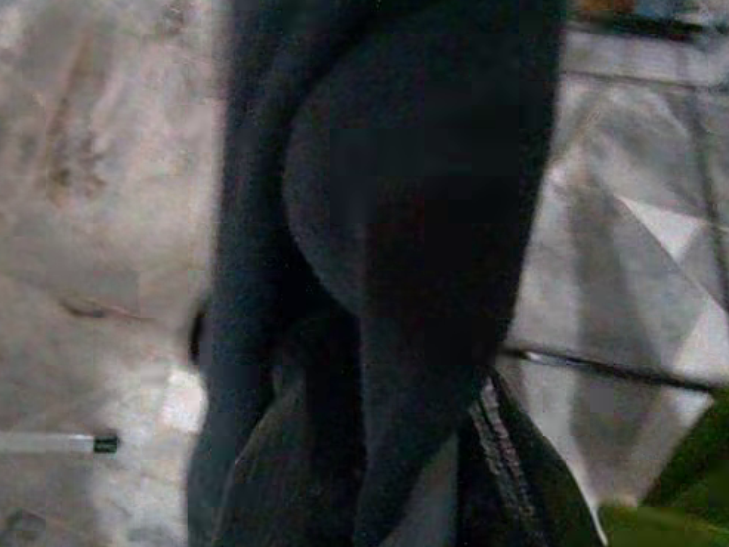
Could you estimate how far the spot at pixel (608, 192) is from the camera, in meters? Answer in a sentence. The range from the camera to the spot at pixel (608, 192) is 0.959 meters.
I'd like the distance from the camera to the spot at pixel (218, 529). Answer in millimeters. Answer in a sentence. Measured from the camera, the spot at pixel (218, 529) is 60 millimeters away.
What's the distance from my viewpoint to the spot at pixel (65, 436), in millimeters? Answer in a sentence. The spot at pixel (65, 436) sits 768 millimeters from the camera.
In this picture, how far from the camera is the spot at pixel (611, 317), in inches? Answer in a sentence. The spot at pixel (611, 317) lies at roughly 33.7 inches from the camera.
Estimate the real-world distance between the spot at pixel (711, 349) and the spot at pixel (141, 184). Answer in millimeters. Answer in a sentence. A string stretched from the spot at pixel (711, 349) to the spot at pixel (141, 184) would measure 889 millimeters.
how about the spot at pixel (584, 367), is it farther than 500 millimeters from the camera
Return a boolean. true
